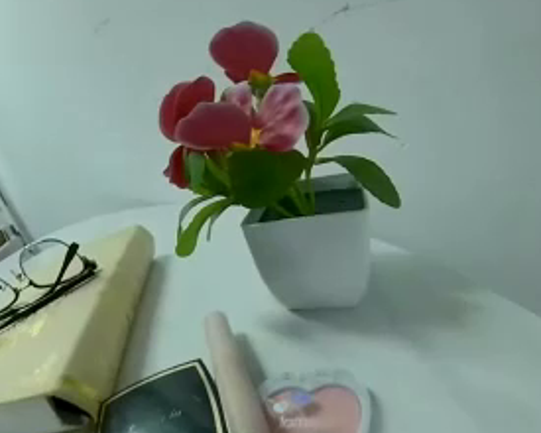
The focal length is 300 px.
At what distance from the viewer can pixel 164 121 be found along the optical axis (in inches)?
5.97

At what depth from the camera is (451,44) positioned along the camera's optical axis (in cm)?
18.9

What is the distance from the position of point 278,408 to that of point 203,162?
0.122 meters

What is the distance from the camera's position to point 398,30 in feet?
0.687

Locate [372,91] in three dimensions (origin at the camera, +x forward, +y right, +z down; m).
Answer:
(0.240, 0.082, -0.104)

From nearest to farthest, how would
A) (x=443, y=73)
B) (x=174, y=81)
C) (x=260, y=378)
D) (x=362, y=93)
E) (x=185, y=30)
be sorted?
(x=260, y=378), (x=443, y=73), (x=362, y=93), (x=185, y=30), (x=174, y=81)

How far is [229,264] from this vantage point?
27.1 centimetres

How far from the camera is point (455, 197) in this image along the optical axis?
0.729ft

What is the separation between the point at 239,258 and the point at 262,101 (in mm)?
174

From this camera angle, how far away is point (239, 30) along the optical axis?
13.6 centimetres

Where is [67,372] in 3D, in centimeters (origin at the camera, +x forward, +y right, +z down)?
(12.3, -10.9, 7.8)

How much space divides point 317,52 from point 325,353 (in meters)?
0.146

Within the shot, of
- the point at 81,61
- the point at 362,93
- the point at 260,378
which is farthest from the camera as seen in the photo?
the point at 81,61

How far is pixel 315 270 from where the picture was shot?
16.6 cm

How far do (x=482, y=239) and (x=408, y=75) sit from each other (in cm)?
13.8

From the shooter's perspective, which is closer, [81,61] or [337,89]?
[337,89]

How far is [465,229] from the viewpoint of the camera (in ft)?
0.730

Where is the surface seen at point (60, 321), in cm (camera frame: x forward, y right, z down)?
(16.6, -14.5, 6.5)

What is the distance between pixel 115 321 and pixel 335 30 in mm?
287

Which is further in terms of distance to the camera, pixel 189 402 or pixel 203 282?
pixel 203 282

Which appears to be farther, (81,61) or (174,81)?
(81,61)

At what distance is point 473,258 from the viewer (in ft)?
0.735
